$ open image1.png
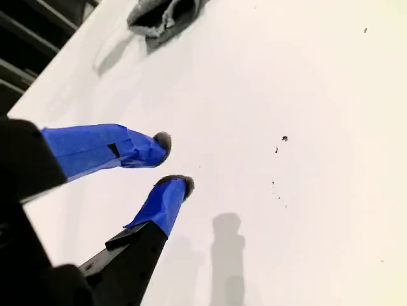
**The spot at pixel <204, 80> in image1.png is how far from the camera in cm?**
About 25.3 cm from the camera.

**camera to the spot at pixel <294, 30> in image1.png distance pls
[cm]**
Approximately 20.2 cm.

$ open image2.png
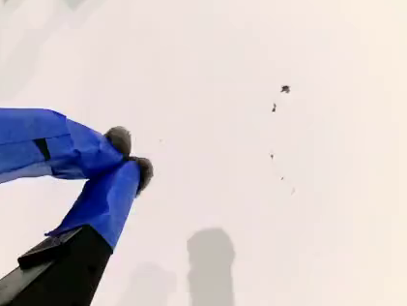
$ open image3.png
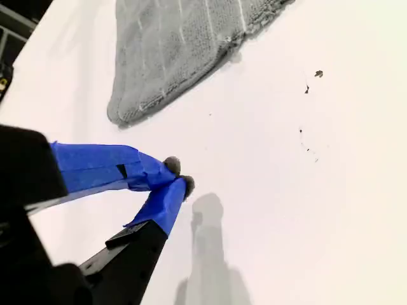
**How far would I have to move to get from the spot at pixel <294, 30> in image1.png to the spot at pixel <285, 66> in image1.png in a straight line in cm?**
Close to 2.9 cm.

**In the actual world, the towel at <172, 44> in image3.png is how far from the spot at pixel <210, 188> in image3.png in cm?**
It comes to 12.3 cm.

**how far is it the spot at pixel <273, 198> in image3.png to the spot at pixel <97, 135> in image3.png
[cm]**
Roughly 20.4 cm in a straight line.

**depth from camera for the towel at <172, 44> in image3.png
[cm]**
22.1 cm.

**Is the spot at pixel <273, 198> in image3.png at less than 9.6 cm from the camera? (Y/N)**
N

